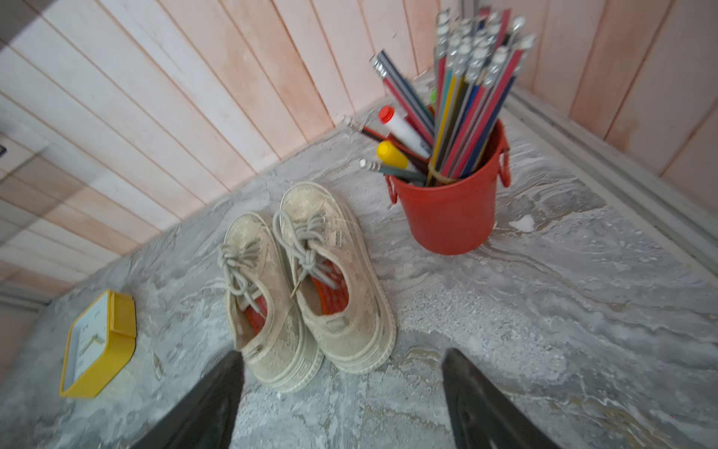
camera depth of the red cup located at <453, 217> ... 21.9cm
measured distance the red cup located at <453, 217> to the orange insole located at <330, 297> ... 13.7cm
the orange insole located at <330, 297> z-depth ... 25.3cm
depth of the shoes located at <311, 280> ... 26.0cm
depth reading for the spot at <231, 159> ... 51.7cm
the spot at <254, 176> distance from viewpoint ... 54.3cm
